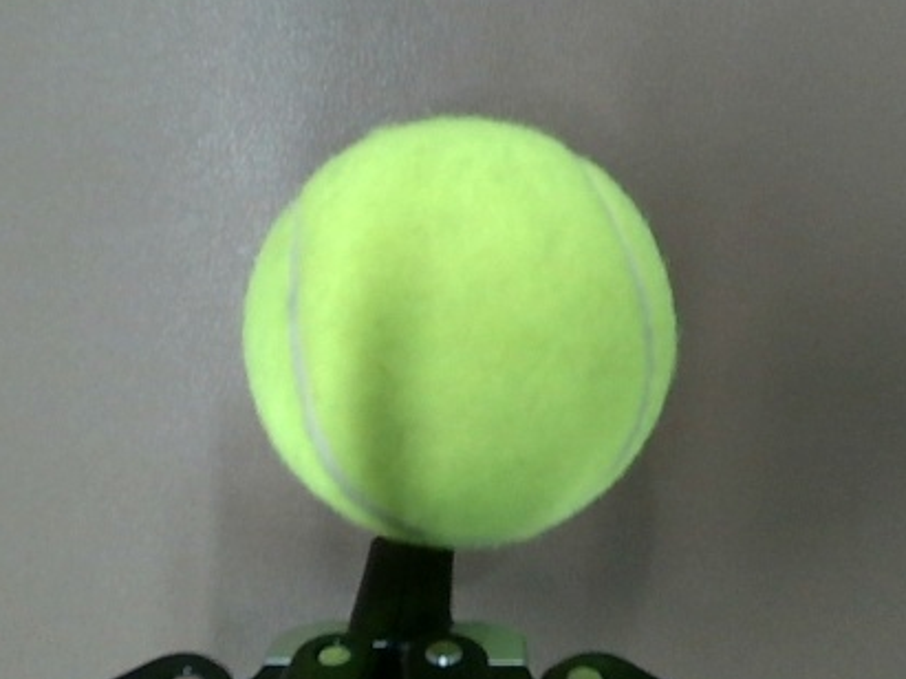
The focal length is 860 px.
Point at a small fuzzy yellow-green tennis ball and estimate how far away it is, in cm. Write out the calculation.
Position in the image: (464, 329)
Edges: (325, 502), (593, 166)
Apparent size = √((593 - 325)² + (502 - 166)²) = 430 px
True size ≈ 6.7 cm
Distance = focal length × true size / apparent size = 860 × 6.7 / 430 = 13.4 cm
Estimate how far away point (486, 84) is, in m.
0.157
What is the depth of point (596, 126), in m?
0.157
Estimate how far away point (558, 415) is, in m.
0.130
